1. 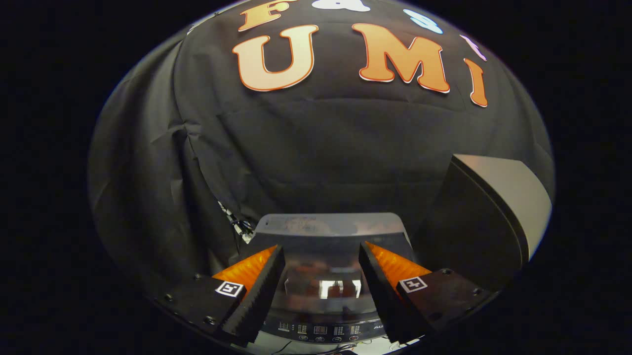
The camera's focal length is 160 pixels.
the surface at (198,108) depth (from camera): 17.9 inches.
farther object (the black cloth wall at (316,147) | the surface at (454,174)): The black cloth wall at (316,147).
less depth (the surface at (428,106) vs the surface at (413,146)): The surface at (428,106).
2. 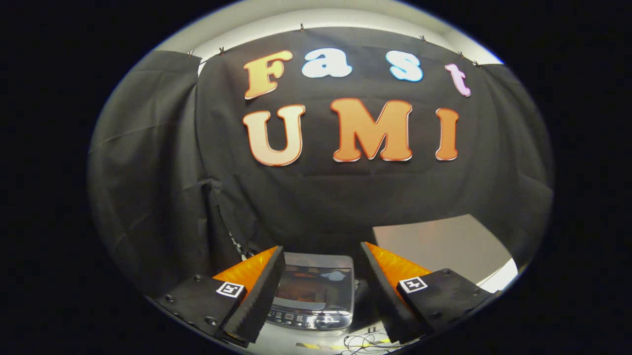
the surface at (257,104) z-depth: 27.3 inches.
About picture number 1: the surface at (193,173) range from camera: 21.1 inches.
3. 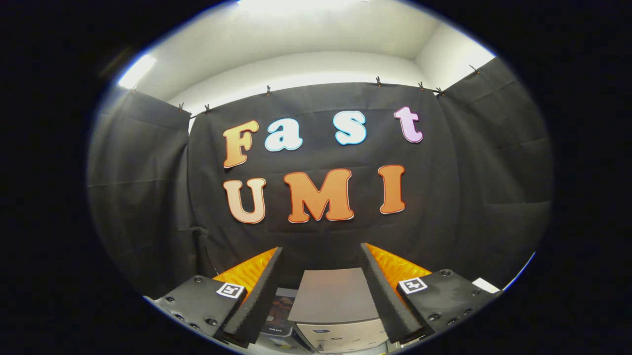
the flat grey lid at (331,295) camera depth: 14.8 inches.
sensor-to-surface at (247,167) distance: 38.8 inches.
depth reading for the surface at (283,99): 40.7 inches.
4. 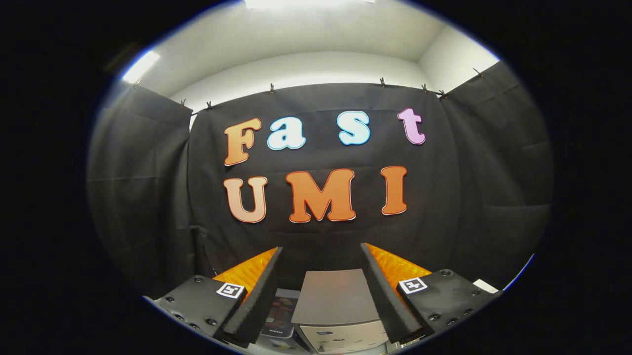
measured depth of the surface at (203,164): 38.5 inches.
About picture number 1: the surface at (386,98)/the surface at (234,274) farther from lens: The surface at (386,98).
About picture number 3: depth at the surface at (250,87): 45.1 inches.
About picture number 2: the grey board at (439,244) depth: 12.1 inches.
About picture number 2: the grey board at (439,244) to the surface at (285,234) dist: 32.9 inches.
